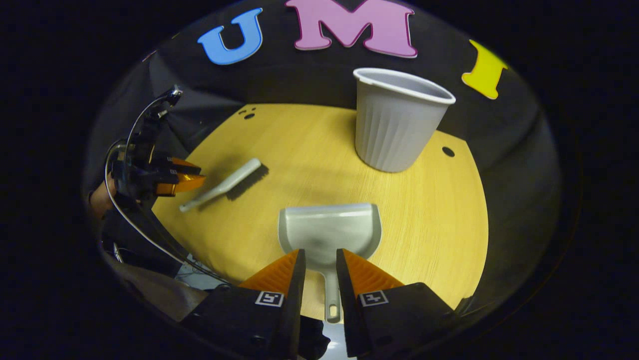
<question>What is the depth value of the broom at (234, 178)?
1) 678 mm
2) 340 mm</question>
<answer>2</answer>
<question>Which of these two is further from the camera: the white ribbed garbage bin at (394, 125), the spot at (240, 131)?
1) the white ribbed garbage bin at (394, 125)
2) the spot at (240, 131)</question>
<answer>2</answer>
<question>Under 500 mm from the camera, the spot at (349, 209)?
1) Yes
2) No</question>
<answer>1</answer>
